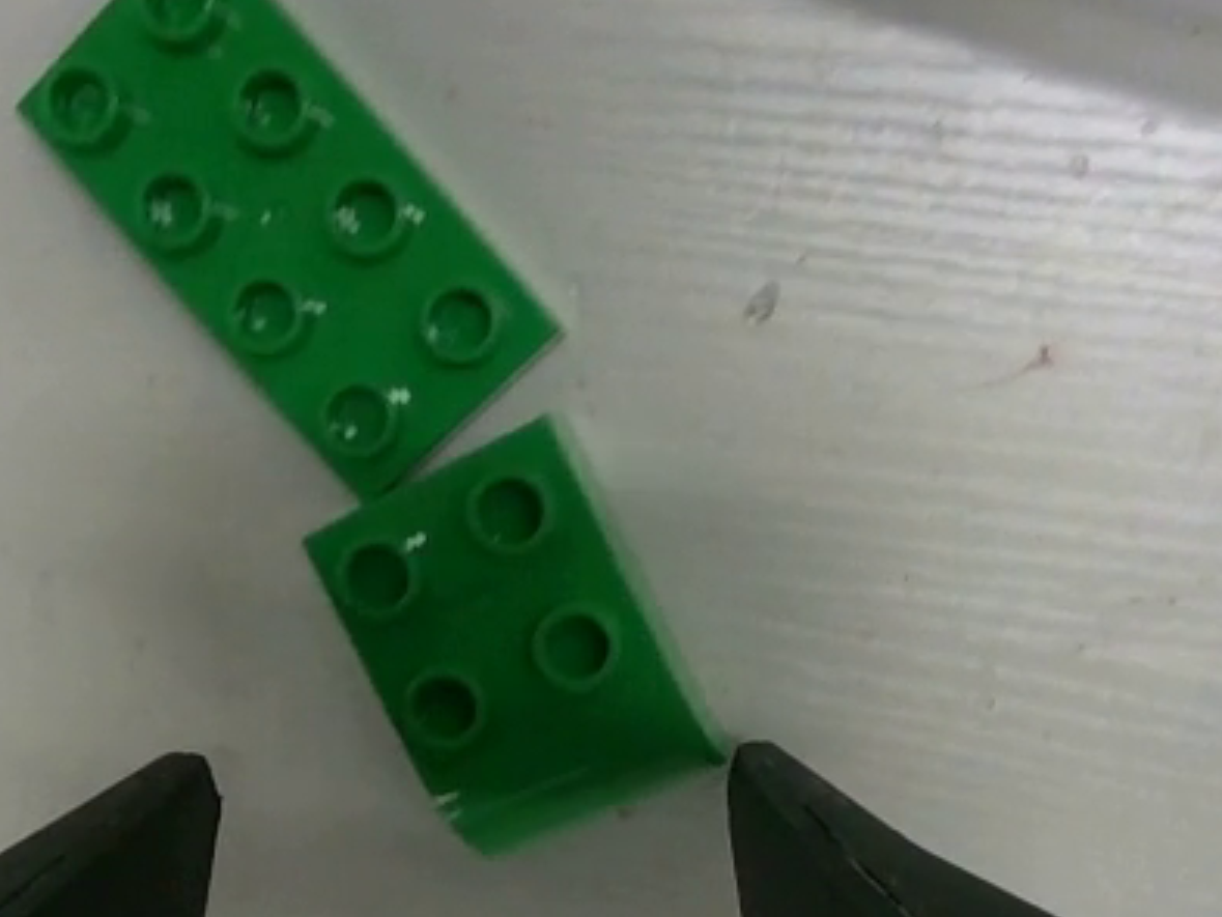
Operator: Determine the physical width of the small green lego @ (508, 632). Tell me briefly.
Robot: It's about 3.3 cm across.
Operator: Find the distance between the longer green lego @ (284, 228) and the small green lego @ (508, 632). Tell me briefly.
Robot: About 5.4 cm apart.
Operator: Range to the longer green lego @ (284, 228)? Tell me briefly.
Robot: The longer green lego @ (284, 228) sits about 14.3 cm away.
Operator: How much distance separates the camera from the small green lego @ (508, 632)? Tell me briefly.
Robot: Approximately 14.3 cm.
